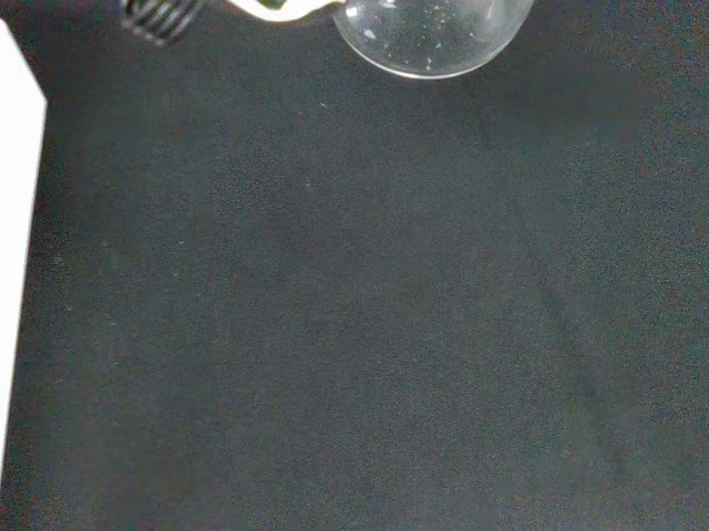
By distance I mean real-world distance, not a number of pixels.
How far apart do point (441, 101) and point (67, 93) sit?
170 millimetres

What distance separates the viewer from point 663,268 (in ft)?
1.026

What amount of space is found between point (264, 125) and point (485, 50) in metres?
0.110

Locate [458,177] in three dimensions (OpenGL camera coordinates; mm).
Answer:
(46, 41, -313)

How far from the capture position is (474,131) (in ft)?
1.060

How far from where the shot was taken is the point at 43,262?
10.69 inches

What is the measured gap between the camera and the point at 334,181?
0.303m

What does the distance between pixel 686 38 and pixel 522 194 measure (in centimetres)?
14.2

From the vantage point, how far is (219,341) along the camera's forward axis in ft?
0.888

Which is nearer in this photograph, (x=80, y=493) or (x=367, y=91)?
(x=80, y=493)

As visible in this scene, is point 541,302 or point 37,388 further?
point 541,302

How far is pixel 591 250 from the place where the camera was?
31.0cm

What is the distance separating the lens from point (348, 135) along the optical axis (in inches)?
12.30

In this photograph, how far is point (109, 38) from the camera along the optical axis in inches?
12.28

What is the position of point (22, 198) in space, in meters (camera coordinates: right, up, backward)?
(-0.125, 0.025, -0.254)

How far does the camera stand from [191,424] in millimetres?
258

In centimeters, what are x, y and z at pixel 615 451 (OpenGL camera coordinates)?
(10.5, -7.6, -27.9)

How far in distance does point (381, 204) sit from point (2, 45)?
0.514ft

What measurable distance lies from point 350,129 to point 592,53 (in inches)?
5.37

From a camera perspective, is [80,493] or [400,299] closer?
[80,493]
